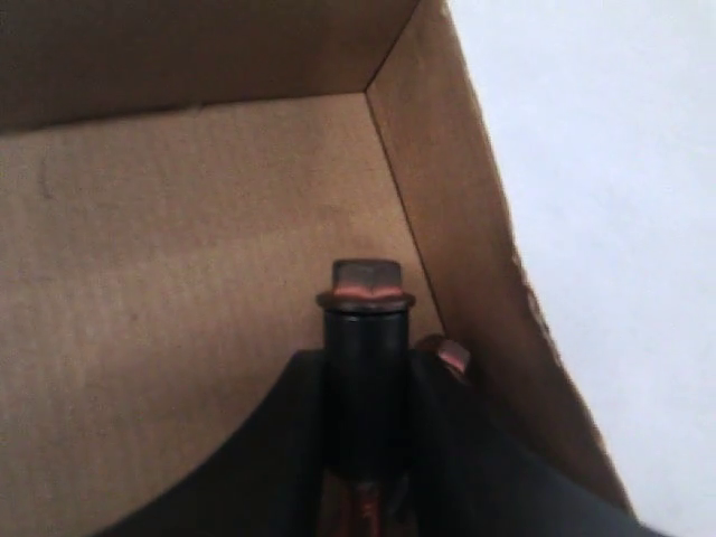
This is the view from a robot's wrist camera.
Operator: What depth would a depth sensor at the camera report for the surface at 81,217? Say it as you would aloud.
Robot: thirteen centimetres
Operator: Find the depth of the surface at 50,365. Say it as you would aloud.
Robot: twelve centimetres
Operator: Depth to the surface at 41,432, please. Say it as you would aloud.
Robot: eleven centimetres
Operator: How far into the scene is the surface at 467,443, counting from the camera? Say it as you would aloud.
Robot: eight centimetres
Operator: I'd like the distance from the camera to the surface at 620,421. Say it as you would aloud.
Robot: seventeen centimetres
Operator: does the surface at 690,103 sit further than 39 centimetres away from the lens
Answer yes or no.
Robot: no
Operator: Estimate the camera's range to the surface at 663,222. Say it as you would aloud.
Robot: nineteen centimetres
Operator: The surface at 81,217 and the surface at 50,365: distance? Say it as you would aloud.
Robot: three centimetres
